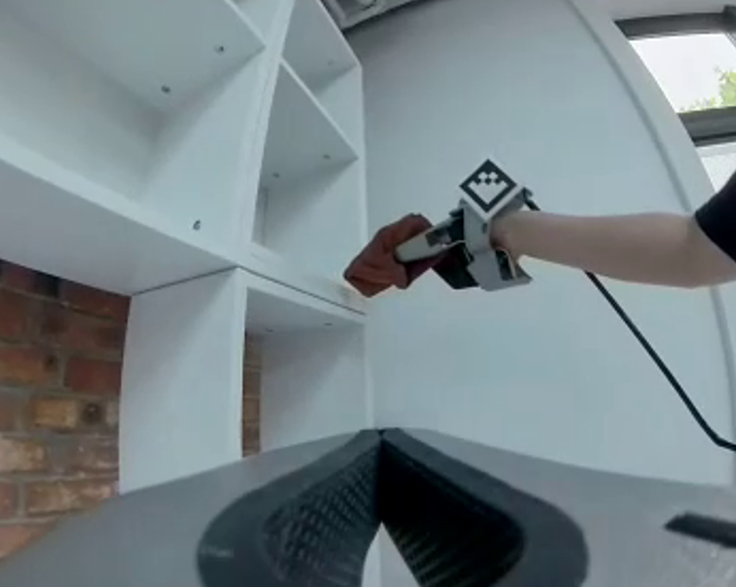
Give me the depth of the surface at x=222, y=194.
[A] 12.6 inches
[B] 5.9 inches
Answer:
A
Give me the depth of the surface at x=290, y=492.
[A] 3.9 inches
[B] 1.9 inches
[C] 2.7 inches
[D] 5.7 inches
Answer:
C
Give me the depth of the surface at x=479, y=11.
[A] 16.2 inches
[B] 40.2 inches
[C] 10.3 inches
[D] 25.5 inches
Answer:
B
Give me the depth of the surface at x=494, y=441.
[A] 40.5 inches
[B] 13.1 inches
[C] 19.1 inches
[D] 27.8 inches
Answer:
D
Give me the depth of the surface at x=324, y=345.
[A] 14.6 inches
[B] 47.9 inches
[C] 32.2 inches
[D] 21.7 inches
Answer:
D
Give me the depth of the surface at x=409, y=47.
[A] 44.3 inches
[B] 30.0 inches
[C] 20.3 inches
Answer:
A
